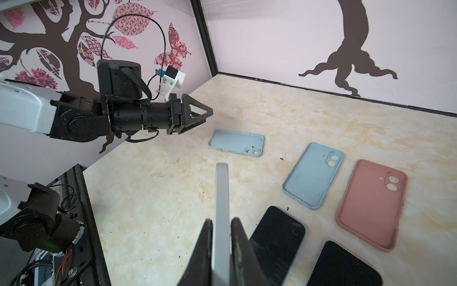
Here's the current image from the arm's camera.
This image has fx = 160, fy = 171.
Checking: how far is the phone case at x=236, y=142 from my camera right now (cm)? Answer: 47 cm.
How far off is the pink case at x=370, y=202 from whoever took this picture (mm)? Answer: 282 mm.
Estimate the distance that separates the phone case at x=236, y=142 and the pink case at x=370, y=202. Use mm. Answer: 307 mm.
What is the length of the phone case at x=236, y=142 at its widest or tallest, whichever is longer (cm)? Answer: 17 cm.
